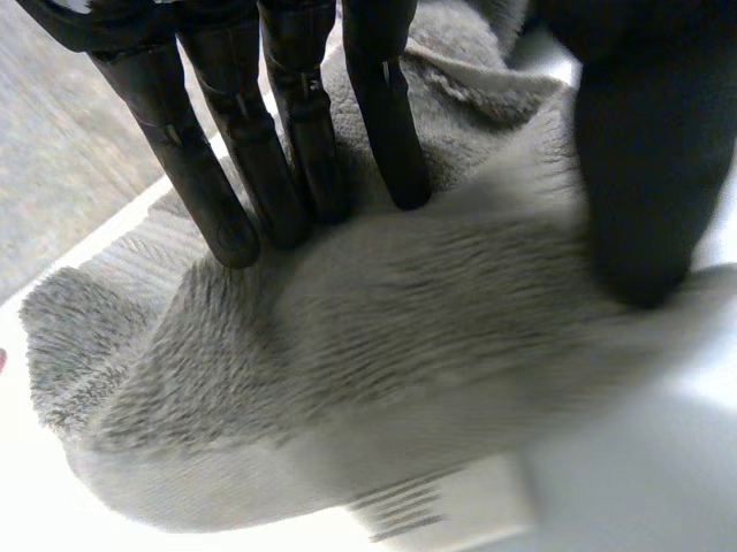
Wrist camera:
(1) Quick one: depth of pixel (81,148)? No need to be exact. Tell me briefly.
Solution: In this image, the depth of pixel (81,148) is roughly 60 cm.
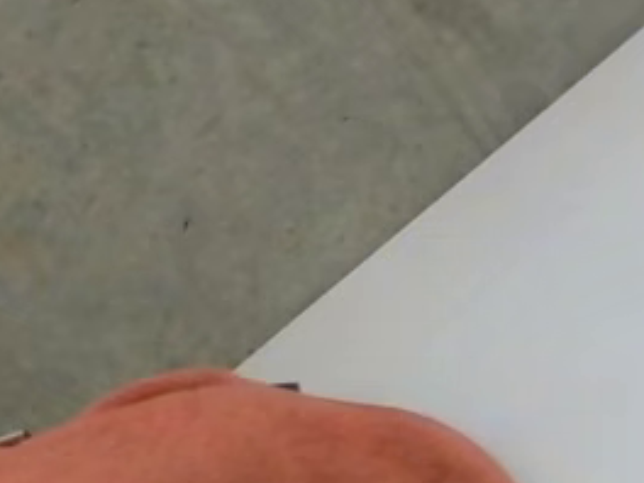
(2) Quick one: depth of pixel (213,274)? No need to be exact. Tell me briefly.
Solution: In this image, the depth of pixel (213,274) is roughly 66 cm.
